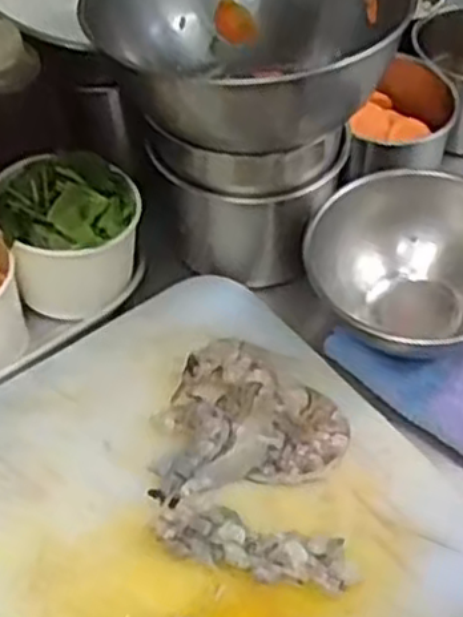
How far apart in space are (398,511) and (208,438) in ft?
0.444

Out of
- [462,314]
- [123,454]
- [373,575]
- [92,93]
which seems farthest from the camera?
[92,93]

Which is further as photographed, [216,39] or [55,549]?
[216,39]

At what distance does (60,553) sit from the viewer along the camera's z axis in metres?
0.550

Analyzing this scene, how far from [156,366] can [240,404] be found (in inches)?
3.19

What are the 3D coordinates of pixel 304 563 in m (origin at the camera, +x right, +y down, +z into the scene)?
(0.044, 0.156, 0.519)

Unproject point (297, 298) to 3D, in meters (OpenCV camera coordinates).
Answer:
(0.053, -0.007, 0.710)

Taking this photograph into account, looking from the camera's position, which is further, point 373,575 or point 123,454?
point 123,454

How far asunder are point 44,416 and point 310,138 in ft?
0.870

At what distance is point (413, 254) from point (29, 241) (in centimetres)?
28.9

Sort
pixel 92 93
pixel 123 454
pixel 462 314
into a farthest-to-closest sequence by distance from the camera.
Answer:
pixel 92 93
pixel 462 314
pixel 123 454

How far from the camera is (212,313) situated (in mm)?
670

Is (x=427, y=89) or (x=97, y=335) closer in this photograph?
(x=97, y=335)

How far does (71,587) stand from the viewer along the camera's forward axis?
53.3 cm

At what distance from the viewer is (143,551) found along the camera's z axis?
0.545 meters

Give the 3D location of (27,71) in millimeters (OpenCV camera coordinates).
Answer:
(-141, -162, 666)

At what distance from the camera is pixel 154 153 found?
26.52 inches

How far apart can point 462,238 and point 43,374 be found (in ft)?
1.091

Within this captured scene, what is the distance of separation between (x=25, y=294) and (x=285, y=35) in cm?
27.5

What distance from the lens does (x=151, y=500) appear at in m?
0.568

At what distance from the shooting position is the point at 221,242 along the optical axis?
2.259 feet

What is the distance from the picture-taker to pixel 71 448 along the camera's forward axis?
60.0 centimetres

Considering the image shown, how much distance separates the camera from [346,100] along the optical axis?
0.617 meters
